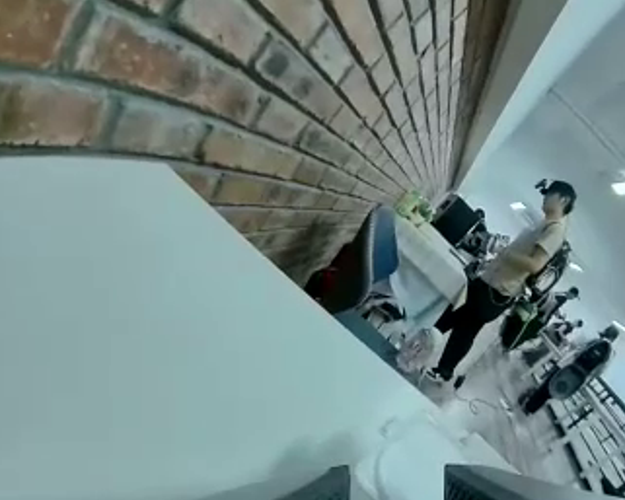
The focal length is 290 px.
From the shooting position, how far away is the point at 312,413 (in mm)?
172

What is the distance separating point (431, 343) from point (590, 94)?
3.534m

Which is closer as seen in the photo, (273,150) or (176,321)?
(176,321)

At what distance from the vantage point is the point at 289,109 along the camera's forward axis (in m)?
0.444

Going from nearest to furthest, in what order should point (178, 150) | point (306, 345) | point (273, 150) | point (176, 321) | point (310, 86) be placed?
point (176, 321) < point (306, 345) < point (178, 150) < point (310, 86) < point (273, 150)

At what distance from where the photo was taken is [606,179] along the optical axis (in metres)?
2.784

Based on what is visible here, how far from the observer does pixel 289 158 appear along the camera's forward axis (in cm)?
54.5

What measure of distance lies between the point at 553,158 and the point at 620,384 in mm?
3497

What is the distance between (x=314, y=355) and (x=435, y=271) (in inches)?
61.19

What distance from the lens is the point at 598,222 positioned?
9.986 ft

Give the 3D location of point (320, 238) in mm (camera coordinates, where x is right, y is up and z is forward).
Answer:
(25, 40, 1022)

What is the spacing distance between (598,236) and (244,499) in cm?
509.6

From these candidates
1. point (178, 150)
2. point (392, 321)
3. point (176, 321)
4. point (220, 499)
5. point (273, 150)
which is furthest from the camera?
point (392, 321)

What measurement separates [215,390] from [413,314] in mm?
1637

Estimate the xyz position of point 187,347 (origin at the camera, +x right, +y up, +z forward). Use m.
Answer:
(-0.074, -0.053, 0.167)

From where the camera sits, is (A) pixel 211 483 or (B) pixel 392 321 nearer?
(A) pixel 211 483

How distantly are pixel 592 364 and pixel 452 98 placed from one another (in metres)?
3.370

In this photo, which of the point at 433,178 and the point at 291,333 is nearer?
the point at 291,333

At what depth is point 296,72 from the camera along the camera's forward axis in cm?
39.6

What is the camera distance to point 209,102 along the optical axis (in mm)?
329

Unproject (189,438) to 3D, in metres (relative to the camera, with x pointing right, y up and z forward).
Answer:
(-0.063, -0.084, 0.122)

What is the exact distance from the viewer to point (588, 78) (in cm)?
211.3

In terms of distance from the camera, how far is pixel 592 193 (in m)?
3.030
